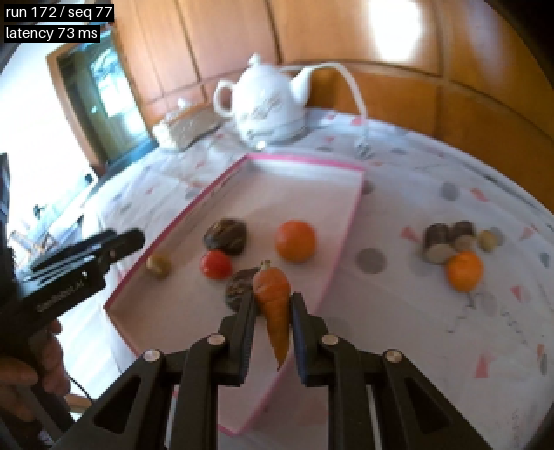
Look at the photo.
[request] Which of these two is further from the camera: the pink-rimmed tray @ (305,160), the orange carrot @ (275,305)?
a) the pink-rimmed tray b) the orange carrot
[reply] a
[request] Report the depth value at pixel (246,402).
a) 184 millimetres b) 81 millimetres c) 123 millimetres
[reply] c
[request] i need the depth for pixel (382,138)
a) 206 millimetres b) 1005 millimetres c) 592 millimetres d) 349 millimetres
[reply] d
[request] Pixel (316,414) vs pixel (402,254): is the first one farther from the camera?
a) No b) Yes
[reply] a
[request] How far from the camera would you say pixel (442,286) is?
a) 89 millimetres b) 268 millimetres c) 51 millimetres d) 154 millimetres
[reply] d
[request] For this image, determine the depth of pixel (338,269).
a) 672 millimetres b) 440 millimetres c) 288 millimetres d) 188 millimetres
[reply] d
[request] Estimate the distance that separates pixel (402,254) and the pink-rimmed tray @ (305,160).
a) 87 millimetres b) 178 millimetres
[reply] b
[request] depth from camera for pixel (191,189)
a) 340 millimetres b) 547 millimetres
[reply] a
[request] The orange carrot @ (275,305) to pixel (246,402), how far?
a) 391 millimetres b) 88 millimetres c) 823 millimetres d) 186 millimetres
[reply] b
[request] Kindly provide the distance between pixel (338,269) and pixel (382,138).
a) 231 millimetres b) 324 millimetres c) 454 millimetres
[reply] b
